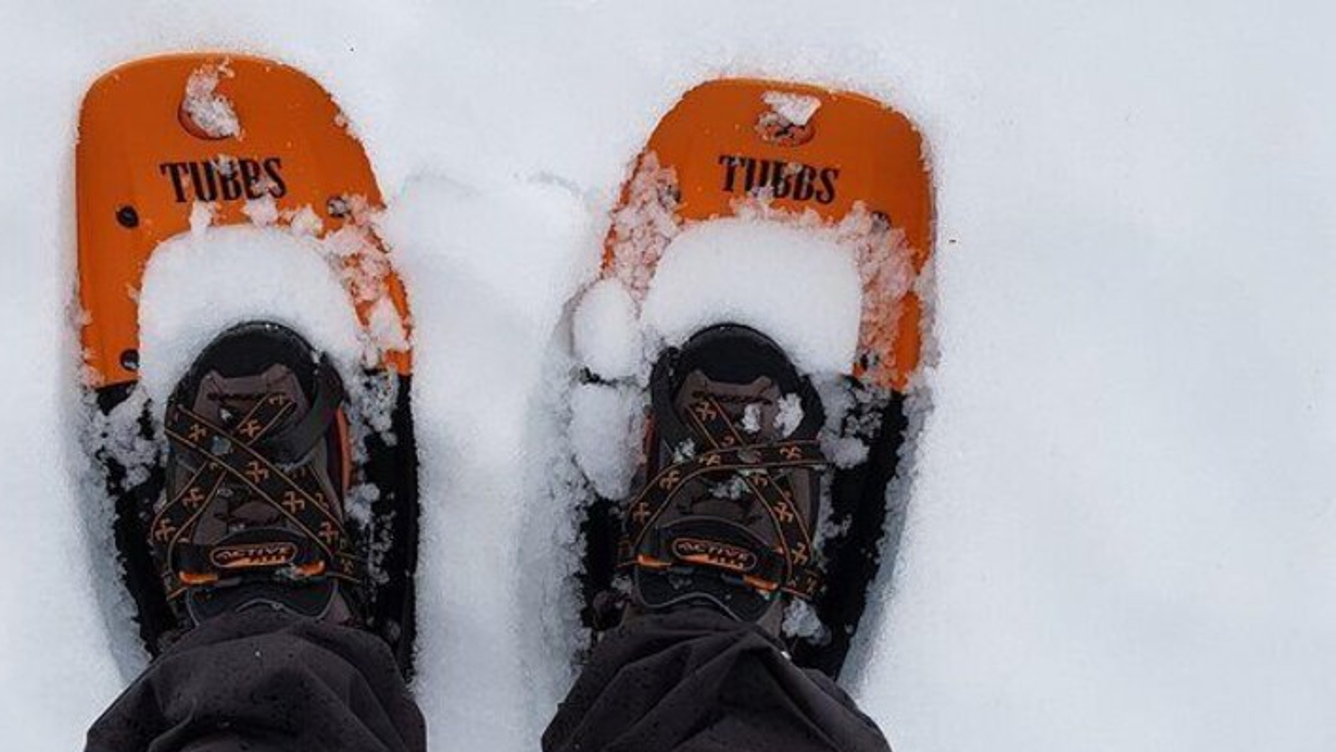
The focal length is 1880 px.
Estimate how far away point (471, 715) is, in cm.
128.4
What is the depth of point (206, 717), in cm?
104.0
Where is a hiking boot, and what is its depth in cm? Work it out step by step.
Pixel: (728, 484)
Opposite edges: (717, 609), (739, 325)
Span in the image = √((739 - 717)² + (609 - 325)²) = 285 px
True span ≈ 19.0 cm
Distance from the camera = focal length × true span / span in the image = 1880 × 19.0 / 285 = 125.3 cm
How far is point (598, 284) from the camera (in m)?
1.286
